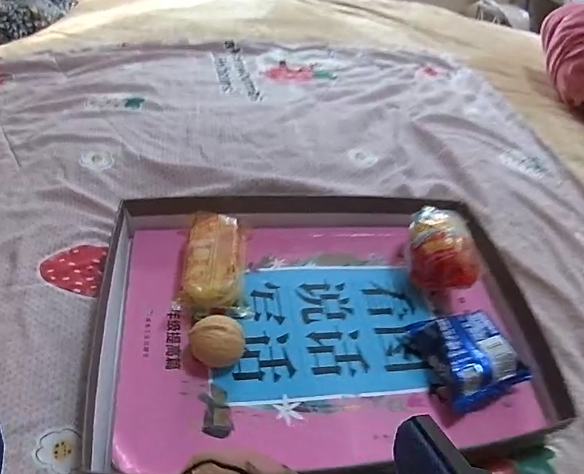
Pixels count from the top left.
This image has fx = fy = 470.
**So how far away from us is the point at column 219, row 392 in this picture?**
About 27.2 cm

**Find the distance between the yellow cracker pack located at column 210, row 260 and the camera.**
About 32.1 cm

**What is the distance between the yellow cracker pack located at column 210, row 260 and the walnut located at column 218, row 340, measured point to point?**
About 6.6 cm

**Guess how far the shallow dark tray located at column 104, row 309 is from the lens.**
About 28.2 cm

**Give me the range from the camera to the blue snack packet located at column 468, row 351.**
About 28.9 cm

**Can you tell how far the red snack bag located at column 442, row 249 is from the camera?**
About 33.5 cm

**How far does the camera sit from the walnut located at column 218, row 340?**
About 27.5 cm

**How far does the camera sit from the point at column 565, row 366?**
About 31.8 cm

